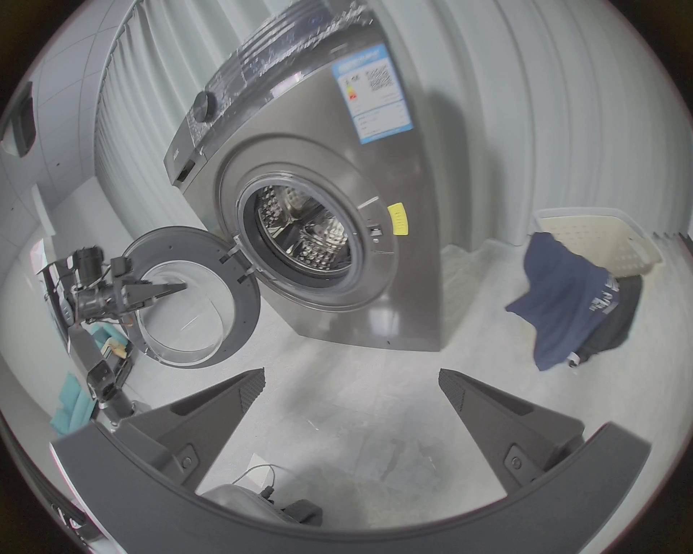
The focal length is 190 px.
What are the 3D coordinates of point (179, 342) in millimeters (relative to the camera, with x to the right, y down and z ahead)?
(-522, 205, 447)

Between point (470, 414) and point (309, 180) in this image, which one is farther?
point (309, 180)

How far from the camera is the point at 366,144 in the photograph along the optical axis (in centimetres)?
20.9

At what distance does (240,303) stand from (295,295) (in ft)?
0.56

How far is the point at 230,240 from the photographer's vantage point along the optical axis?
481 mm

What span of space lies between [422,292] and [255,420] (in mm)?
794

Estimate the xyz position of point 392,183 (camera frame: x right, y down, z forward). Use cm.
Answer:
(6.2, -12.7, 23.8)

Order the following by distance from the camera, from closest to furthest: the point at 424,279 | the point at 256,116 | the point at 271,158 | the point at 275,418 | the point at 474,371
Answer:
the point at 256,116 → the point at 271,158 → the point at 424,279 → the point at 474,371 → the point at 275,418

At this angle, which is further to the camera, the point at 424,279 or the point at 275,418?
the point at 275,418

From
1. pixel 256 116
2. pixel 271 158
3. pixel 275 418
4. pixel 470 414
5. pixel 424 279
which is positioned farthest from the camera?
pixel 275 418

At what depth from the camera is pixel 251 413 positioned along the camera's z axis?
62.7 cm

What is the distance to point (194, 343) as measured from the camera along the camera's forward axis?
18.87 inches

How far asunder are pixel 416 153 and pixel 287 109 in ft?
0.60

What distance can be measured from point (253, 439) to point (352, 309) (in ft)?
2.19

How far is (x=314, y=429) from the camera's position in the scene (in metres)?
0.50

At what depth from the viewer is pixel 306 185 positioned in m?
0.29

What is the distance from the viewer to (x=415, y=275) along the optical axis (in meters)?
0.34

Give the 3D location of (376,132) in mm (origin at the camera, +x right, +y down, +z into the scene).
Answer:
(36, -176, 195)

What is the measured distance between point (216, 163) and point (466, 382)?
0.47m

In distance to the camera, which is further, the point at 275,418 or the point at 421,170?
the point at 275,418

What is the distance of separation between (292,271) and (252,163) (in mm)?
325

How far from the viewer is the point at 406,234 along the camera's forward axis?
0.945ft

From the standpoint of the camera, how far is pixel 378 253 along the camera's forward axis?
0.34 meters
